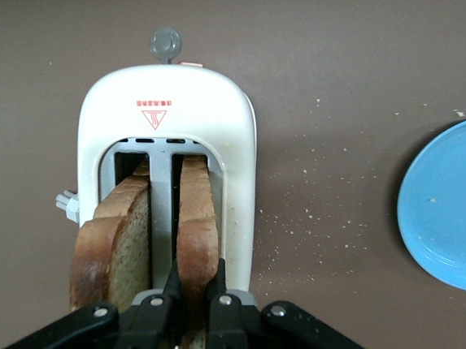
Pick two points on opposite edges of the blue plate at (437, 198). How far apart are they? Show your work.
True size ~ 16.1 cm
Opposite edges: (436, 136), (436, 277)
Size in the image = 277 - 136 = 141 px
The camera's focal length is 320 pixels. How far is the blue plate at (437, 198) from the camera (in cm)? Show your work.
Depth = focal length * true size / size in the image = 320 * 16.1 / 141 = 36.5 cm
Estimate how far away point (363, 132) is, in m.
0.359
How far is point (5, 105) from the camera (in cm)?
39.2
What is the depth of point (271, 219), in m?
0.383
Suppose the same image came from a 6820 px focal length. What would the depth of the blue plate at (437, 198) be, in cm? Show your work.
Depth = focal length * true size / size in the image = 6820 * 16.1 / 141 = 778.7 cm
